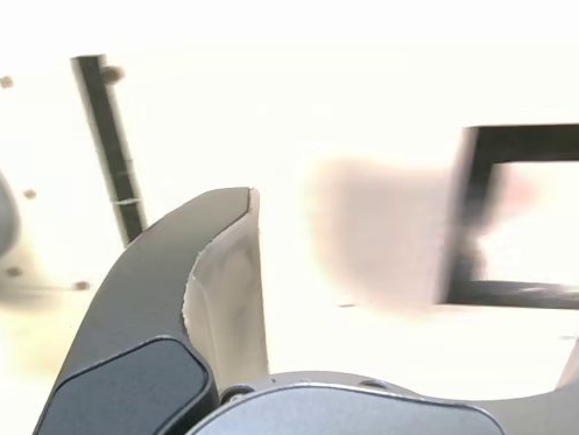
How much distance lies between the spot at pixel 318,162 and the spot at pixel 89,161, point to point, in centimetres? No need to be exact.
13 cm

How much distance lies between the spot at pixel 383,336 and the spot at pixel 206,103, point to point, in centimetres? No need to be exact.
18 cm

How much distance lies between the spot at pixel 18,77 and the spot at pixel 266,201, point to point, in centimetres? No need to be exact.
15 cm

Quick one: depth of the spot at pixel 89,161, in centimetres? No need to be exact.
25 cm

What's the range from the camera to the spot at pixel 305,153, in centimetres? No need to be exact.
23 cm

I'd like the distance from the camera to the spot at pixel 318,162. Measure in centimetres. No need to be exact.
23 cm

